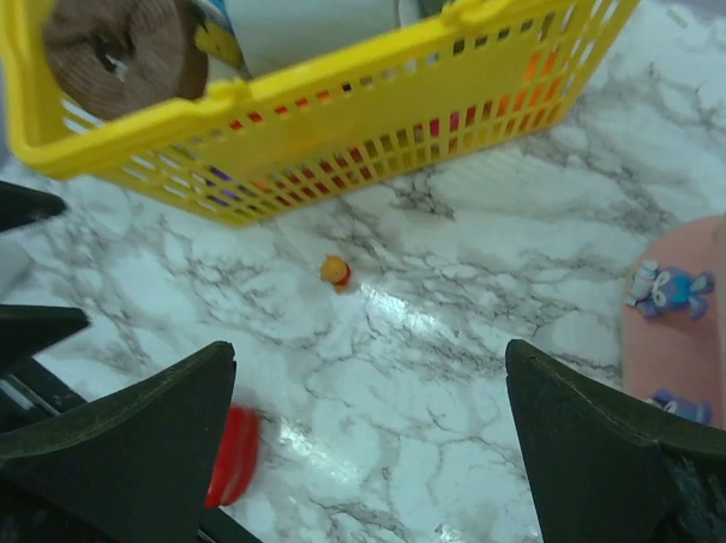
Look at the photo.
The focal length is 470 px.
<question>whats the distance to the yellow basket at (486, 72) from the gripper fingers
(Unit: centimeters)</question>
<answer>28.1 cm</answer>
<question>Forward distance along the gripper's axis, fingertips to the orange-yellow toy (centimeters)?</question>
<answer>22.6 cm</answer>
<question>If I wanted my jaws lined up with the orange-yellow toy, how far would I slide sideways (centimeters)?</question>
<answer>left 4.3 cm</answer>
